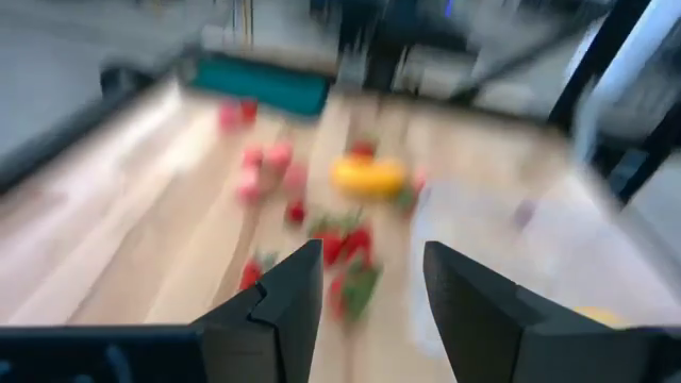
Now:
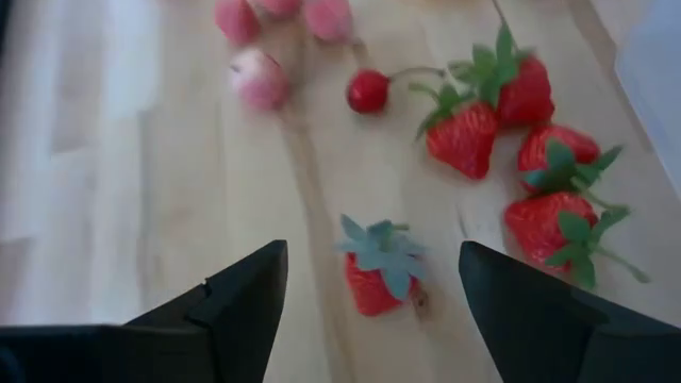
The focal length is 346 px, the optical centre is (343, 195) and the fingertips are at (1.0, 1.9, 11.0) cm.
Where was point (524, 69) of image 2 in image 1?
[360, 227]
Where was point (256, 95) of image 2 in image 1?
[243, 193]
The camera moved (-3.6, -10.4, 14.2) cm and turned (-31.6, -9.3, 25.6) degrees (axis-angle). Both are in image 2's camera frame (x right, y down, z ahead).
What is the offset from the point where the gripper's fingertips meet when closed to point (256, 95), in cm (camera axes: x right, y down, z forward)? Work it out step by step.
In image 1: (243, 193)
Lens distortion: small
With the camera's turn undone = (243, 193) rotated by (31.6, 9.3, -25.6) degrees = (256, 30)
Disparity in y = 30 - 95 = -65 px
Pixels from centre = 30 - 195 = -165 px
Depth = (focal length * move down - pixels from centre * move ahead) / disparity = (346 * (-10.4) - (-165) * 14.2) / (-65) = (-3598.4 - (-2343)) / (-65) = -1255.4 / (-65) = 19.3 cm
Right of the camera = (x - centre x) * depth / focal length = (256 - 343) * 19.3 / 346 = -4.9 cm
Down from the camera = (y - centre y) * depth / focal length = (95 - 195) * 19.3 / 346 = -5.6 cm
From the fingertips = (right, down, depth) - fingertips = (-4.9, -5.6, 19.3) - (1.0, 1.9, 11.0) = (-5.9, -7.5, 8.3) cm
Between the fingers? no
